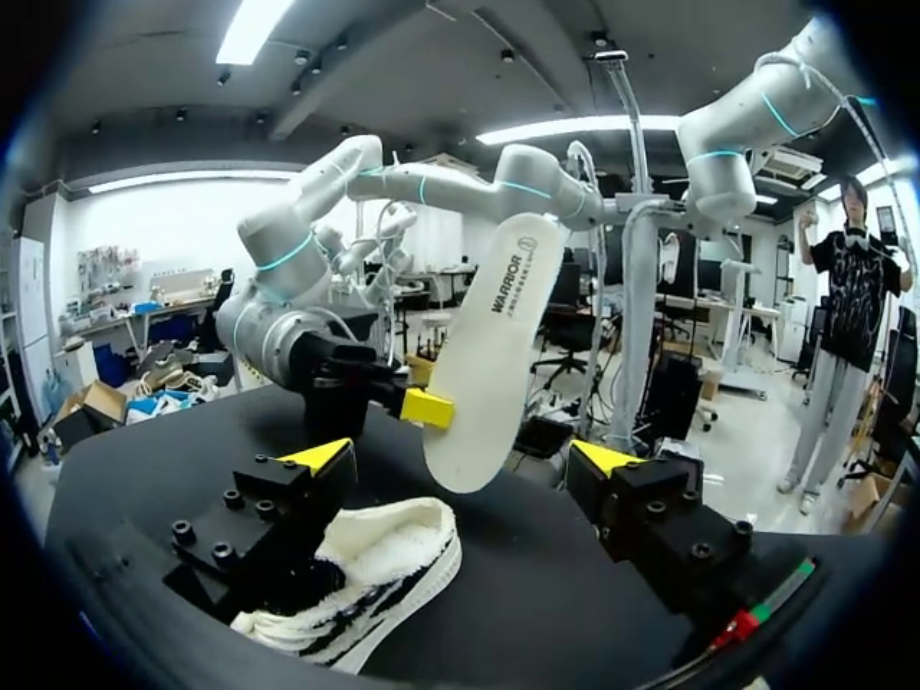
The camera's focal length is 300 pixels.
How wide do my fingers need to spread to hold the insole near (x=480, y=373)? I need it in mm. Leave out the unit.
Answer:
71
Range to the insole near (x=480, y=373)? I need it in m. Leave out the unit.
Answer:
0.242
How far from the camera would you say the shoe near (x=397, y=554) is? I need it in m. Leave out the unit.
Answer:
0.210
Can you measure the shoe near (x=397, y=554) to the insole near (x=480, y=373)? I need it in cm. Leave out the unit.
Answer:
17.8
